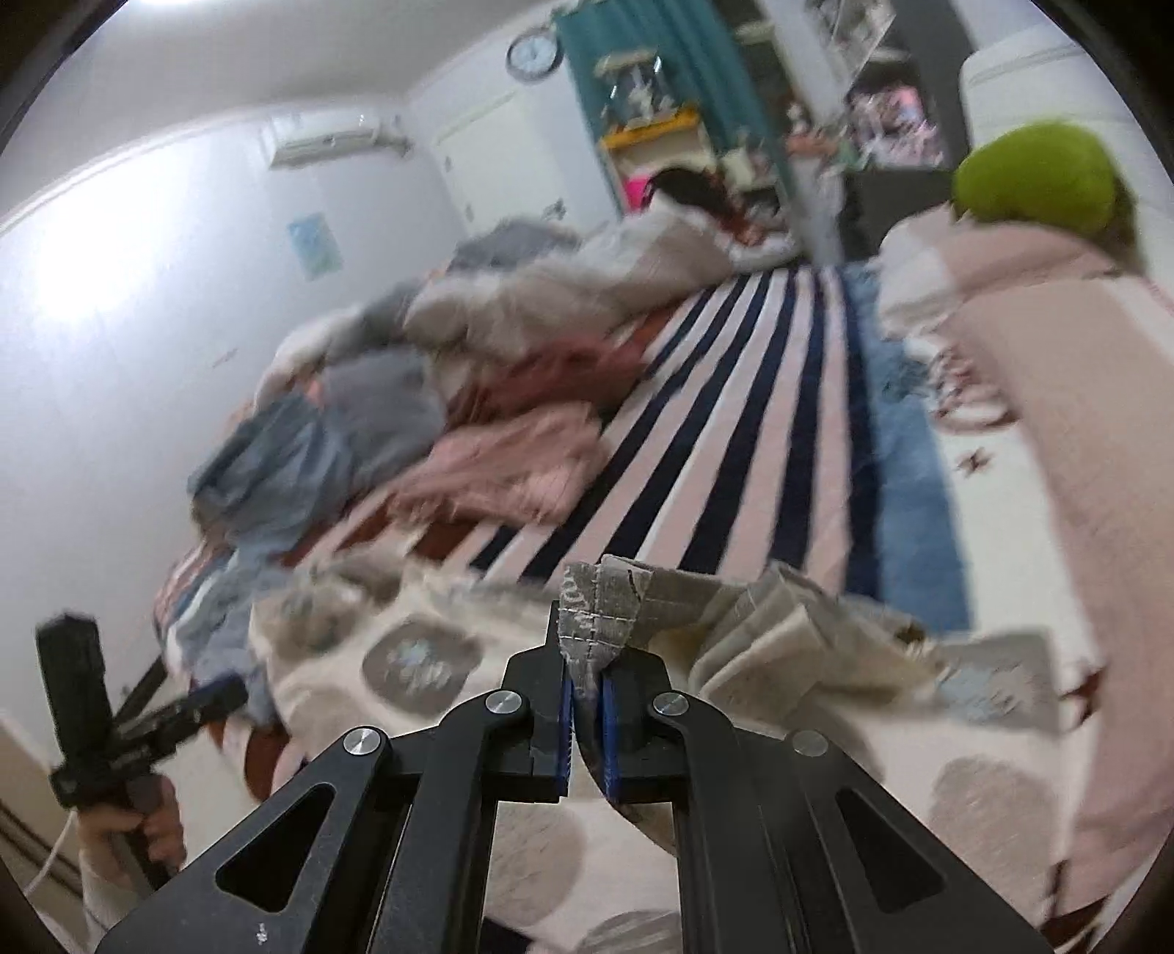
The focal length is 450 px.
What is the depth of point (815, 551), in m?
0.301
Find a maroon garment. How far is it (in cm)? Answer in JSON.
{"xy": [596, 372], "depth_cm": 58.9}
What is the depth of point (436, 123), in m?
2.535
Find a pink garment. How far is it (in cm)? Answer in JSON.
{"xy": [527, 468], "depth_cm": 48.2}
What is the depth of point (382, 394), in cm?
70.9
